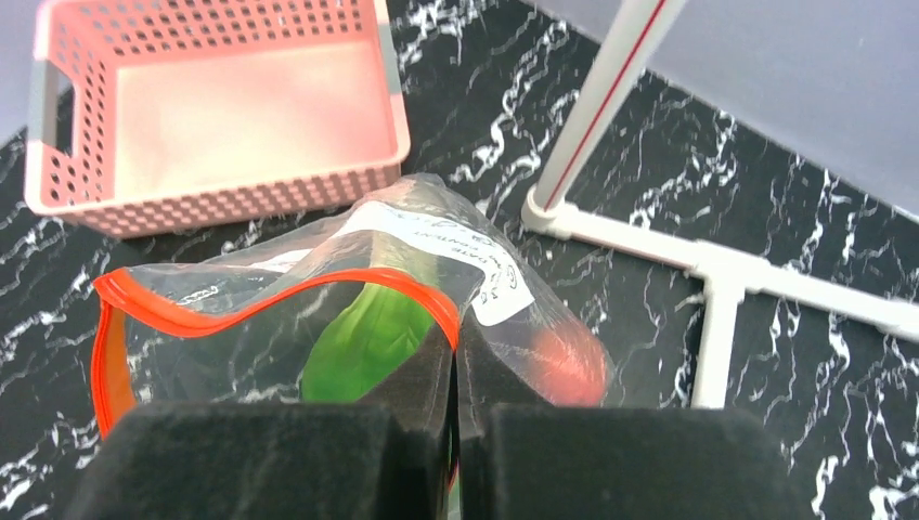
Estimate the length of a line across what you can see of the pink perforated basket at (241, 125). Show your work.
Real size ≈ 29.8 cm
Opposite edges: (30, 118), (405, 118)
Apparent size = 405 - 30 = 375 px
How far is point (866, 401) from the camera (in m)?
0.433
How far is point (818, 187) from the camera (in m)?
0.497
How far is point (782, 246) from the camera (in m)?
0.474
